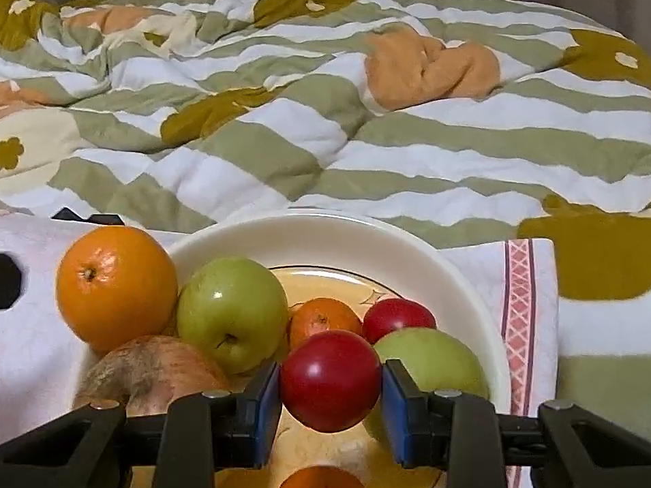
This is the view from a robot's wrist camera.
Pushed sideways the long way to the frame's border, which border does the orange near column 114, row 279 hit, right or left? right
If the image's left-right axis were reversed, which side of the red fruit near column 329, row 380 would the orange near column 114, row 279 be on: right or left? right
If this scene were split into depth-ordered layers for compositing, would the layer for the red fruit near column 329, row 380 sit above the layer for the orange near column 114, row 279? yes
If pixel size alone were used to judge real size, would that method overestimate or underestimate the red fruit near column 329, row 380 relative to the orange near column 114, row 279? overestimate
